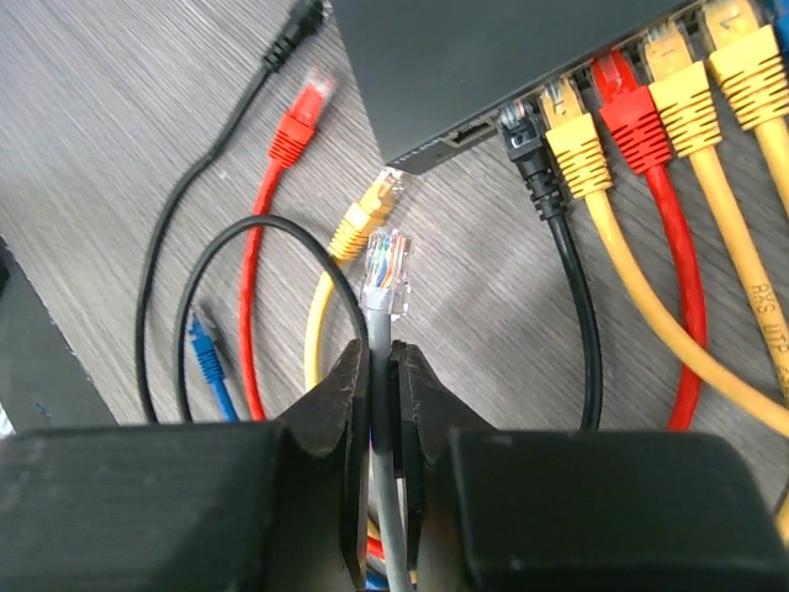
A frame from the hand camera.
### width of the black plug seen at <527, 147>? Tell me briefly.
The black plug seen at <527, 147>: about 11 millimeters.

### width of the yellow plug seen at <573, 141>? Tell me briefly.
The yellow plug seen at <573, 141>: about 13 millimeters.

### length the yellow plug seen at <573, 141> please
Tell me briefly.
Around 34 millimeters, longest side.

